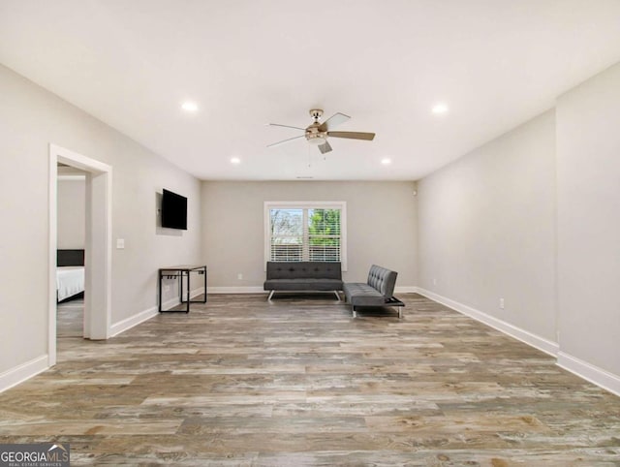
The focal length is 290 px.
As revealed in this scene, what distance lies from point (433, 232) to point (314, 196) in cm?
272

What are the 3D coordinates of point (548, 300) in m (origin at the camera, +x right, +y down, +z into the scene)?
(2.57, 0.72, 3.10)

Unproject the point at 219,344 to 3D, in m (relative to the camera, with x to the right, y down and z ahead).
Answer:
(-1.05, 1.29, 3.34)

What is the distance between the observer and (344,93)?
276cm

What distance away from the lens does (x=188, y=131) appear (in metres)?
3.68

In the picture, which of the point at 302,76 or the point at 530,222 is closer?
the point at 302,76

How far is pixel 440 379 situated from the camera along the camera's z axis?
246 centimetres

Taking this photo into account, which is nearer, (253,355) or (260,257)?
(253,355)

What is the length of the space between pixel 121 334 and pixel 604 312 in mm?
5007

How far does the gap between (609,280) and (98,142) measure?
5179 mm

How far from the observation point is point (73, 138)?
3.01 m

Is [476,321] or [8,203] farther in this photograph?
[476,321]

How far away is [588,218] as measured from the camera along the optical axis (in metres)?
2.45

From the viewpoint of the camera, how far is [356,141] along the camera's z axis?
161 inches

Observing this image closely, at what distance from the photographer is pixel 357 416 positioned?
6.40ft

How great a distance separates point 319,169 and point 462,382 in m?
4.19

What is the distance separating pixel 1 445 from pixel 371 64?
3.50 meters

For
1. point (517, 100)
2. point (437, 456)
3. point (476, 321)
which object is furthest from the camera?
point (476, 321)

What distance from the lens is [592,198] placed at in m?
2.42

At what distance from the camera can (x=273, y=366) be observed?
2.73 metres

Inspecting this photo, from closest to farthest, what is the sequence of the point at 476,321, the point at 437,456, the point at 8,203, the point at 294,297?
1. the point at 437,456
2. the point at 8,203
3. the point at 476,321
4. the point at 294,297

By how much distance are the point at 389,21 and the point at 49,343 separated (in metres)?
3.87

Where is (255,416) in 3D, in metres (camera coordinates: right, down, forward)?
(-0.37, 1.24, 1.96)
